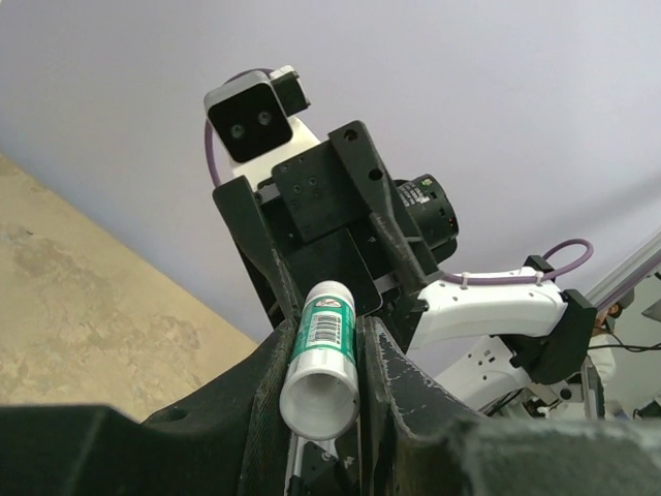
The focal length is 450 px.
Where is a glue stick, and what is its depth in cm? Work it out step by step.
Location: (321, 386)
Edge pixels: (291, 361), (354, 361)
Span in the image = 354 - 291 = 63 px
True span ≈ 1.6 cm
Depth = focal length · true span / span in the image = 450 · 1.6 / 63 = 11.4 cm
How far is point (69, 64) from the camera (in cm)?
67.8
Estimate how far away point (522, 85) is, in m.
0.699
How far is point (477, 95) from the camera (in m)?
0.703
